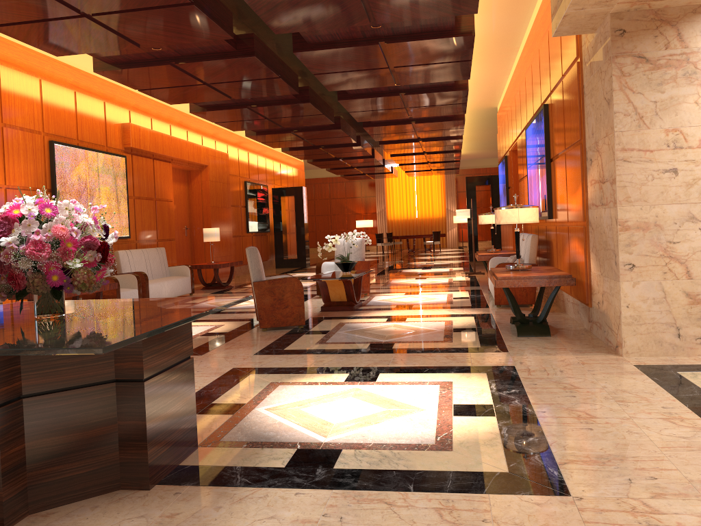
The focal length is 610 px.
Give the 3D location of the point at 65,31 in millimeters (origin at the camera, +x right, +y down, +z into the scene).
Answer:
(-2925, -2129, 6224)

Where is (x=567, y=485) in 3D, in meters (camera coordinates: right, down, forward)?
(0.91, 1.04, 2.55)

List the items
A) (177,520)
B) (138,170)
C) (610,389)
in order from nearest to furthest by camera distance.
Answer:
1. (177,520)
2. (610,389)
3. (138,170)

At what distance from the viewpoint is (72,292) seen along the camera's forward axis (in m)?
2.93

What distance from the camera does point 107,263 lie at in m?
3.27

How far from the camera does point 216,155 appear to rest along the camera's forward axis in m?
14.5

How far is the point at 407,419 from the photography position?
3.52m

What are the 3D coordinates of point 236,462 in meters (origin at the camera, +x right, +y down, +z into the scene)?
(-0.56, 1.10, 2.98)

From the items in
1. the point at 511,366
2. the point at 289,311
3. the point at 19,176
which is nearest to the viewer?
the point at 511,366

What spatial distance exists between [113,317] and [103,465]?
2.21 feet

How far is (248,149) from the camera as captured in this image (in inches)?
683

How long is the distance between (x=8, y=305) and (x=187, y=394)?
1.46 metres

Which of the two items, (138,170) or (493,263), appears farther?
(138,170)

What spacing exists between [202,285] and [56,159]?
17.6 ft

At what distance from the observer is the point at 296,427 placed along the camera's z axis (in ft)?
11.4

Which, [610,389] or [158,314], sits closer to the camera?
[158,314]

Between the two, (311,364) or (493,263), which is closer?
(311,364)

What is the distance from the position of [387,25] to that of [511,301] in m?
3.33

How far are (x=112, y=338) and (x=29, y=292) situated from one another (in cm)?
86

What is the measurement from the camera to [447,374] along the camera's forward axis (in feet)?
14.9

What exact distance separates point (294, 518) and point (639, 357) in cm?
349

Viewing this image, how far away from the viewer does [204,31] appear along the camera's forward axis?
21.1 ft

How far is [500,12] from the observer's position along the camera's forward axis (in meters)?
8.87
